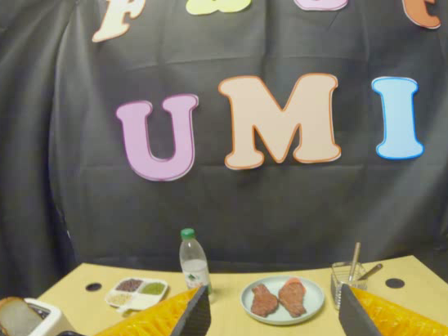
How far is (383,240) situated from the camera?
745 millimetres

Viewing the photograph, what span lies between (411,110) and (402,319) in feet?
2.881

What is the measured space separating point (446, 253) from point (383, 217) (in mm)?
351

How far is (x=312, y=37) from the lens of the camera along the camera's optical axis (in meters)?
0.744

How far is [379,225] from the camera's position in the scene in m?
0.753

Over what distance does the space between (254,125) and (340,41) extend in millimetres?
435

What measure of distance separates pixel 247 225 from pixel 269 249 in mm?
118

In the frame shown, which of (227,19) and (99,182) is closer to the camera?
(227,19)

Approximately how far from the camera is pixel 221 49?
31.66 inches

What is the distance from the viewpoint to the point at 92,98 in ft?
2.969

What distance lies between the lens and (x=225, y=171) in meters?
0.836

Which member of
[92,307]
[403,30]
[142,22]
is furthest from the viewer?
[142,22]

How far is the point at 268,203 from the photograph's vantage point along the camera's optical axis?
2.693 feet

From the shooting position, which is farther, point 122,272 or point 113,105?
point 113,105

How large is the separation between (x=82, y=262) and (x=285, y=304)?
2.588ft

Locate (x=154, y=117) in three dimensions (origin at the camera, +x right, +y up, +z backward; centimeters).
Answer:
(-23.5, 19.2, -86.3)

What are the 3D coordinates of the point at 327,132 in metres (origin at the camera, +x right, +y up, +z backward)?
(0.308, 0.127, -0.765)

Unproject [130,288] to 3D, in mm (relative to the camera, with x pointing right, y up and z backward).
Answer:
(-285, -377, -659)

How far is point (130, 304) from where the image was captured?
22.74 inches

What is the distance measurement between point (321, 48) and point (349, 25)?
0.154 meters

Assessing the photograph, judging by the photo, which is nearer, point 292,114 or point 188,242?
point 188,242

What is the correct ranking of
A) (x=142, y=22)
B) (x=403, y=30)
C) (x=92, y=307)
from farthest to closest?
(x=142, y=22) > (x=403, y=30) > (x=92, y=307)

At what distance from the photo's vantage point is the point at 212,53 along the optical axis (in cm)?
81.0
